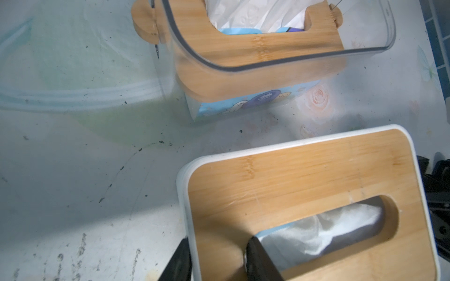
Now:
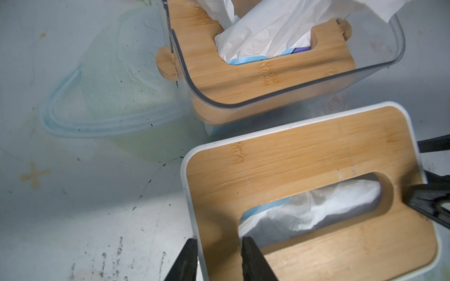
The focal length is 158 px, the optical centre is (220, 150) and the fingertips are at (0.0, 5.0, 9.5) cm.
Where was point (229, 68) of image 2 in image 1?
[221, 36]
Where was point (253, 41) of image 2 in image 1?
[249, 7]
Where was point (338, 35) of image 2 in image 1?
[330, 21]
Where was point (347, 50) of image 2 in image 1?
[339, 37]
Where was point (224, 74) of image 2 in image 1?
[215, 42]
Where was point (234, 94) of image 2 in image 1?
[230, 61]
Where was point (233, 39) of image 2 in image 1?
[226, 1]
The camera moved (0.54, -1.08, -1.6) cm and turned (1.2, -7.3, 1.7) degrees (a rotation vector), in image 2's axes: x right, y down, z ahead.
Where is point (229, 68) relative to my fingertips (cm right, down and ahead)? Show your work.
In image 1: (221, 36)
Lens distortion: small
With the camera's turn undone = (221, 36) rotated by (-1.2, 7.3, -1.7) degrees = (238, 40)
Disparity in y = 40 - 68 = -28 px
Pixels from centre = 40 - 150 = -110 px
Depth = (focal length * move down - pixels from centre * move ahead) / disparity = (158 * (-1.08) - (-110) * (-1.6)) / (-28) = (-170.64 - 176) / (-28) = -346.64 / (-28) = 12.4 cm
Right of the camera ≈ 0.7 cm
Down from the camera ≈ -6.1 cm
Offset = (right, down, depth) - fingertips = (0.7, -6.1, 12.4) - (0.0, 5.0, 9.5) = (0.7, -11.1, 2.9) cm
Between the fingers? no
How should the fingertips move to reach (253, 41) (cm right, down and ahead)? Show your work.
In image 1: (249, 7)
Lens distortion: small
With the camera's turn undone = (249, 7) rotated by (-1.2, 7.3, -1.7) degrees = (265, 8)
Disparity in y = 8 - 41 = -33 px
Pixels from centre = 8 - 150 = -142 px
Depth = (focal length * move down - pixels from centre * move ahead) / disparity = (158 * (-1.08) - (-142) * (-1.6)) / (-33) = (-170.64 - 227.2) / (-33) = -397.84 / (-33) = 12.1 cm
Right of the camera ≈ 2.6 cm
Down from the camera ≈ -7.9 cm
Offset = (right, down, depth) - fingertips = (2.6, -7.9, 12.1) - (0.0, 5.0, 9.5) = (2.6, -12.9, 2.6) cm
Between the fingers? no
